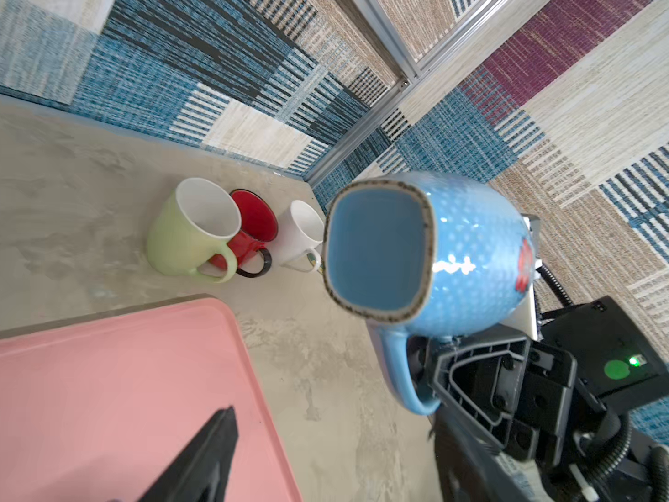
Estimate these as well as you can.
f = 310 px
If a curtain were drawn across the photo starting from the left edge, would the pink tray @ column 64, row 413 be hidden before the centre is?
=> Yes.
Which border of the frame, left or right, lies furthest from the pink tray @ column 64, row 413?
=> Right.
